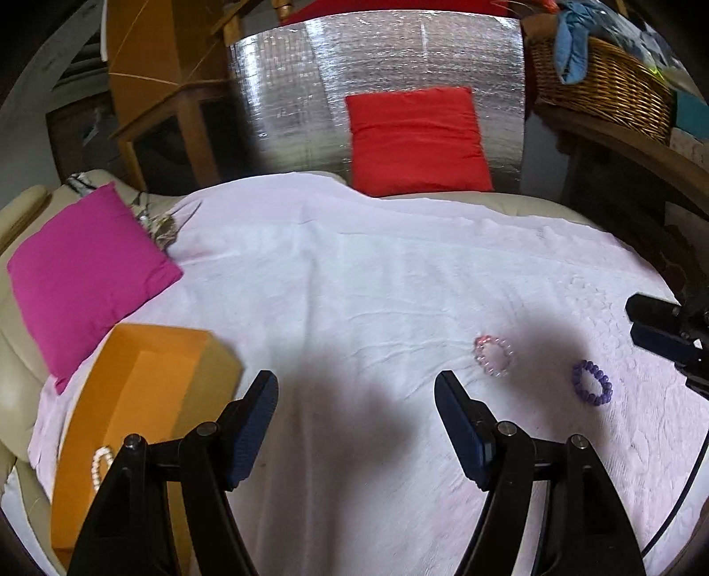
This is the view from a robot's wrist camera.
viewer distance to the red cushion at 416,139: 65.0 cm
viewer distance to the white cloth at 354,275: 36.4 cm
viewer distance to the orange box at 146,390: 25.3 cm
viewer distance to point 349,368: 25.3 cm
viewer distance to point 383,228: 45.3 cm
